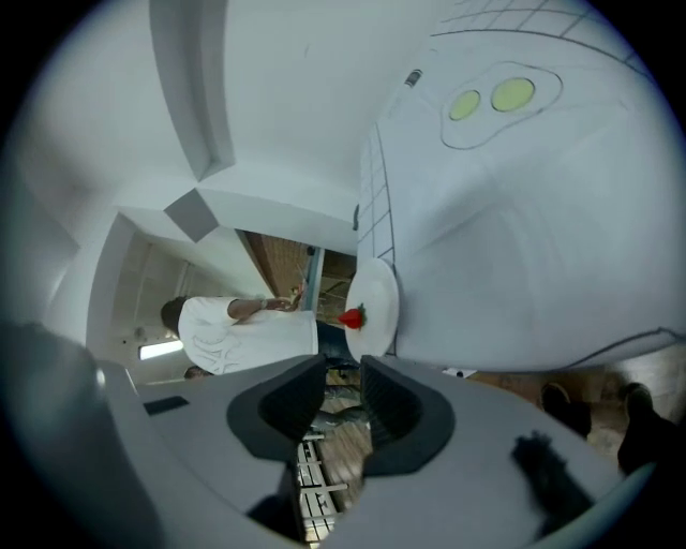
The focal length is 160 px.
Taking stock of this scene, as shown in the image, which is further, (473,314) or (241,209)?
(241,209)

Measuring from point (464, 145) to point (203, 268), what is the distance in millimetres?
3267

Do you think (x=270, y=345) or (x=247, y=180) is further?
(x=247, y=180)

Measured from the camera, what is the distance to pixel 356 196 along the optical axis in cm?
82.5

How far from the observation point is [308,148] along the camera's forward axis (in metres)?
0.59

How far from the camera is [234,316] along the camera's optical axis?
1.604 feet

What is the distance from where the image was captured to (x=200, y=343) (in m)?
0.42

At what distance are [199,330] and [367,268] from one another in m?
0.60

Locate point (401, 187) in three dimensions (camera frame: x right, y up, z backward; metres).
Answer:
(0.078, 0.122, -0.205)

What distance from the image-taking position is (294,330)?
56.9 centimetres

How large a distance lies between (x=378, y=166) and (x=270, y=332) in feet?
1.98

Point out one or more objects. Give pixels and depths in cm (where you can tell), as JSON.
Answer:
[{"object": "plate", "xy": [373, 300], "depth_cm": 22.2}, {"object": "table", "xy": [516, 236]}]

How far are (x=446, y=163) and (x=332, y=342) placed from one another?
2.118 feet

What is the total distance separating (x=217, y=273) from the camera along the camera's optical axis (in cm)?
236.5

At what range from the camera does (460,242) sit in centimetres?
11.0

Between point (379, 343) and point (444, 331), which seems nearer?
point (444, 331)

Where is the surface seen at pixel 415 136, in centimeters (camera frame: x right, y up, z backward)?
(10.0, 19.8, -18.2)

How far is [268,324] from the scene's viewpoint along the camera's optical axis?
1.831 feet
